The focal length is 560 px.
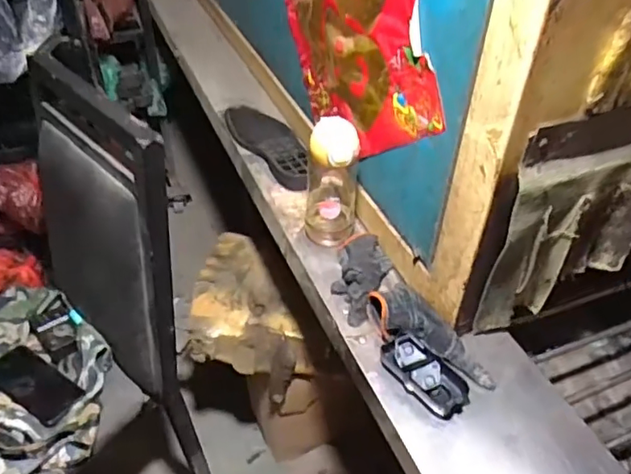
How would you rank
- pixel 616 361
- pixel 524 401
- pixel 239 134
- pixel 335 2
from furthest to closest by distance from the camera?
pixel 239 134
pixel 616 361
pixel 335 2
pixel 524 401

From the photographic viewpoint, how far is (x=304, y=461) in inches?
50.03

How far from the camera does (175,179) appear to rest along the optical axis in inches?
77.67

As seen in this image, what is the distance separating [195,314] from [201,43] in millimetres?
724

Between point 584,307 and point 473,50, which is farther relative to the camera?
point 584,307

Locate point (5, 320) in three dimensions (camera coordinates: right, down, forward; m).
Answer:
(-0.551, 0.148, 0.993)

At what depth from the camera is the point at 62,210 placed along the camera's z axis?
960 millimetres

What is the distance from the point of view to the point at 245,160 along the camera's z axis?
1037 mm

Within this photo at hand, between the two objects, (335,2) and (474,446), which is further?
(335,2)

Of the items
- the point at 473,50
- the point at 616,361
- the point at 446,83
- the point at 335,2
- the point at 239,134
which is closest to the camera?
the point at 473,50

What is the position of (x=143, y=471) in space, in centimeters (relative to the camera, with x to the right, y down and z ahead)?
(-40.2, 54.7, 131.1)

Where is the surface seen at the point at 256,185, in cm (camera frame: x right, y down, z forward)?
(-10.3, -9.0, 97.5)

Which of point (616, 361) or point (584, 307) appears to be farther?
point (584, 307)

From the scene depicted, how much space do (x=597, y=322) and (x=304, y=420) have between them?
63.2 centimetres

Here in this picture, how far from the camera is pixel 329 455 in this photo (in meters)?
1.289

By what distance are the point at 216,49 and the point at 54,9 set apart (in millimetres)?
454

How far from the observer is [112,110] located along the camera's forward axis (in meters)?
0.752

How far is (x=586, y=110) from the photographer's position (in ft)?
1.769

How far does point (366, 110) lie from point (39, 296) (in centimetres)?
71.4

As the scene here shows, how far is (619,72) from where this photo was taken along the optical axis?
1.682 ft

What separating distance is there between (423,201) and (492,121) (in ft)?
0.591

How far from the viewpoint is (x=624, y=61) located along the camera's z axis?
1.656ft

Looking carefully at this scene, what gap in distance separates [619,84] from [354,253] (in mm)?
399
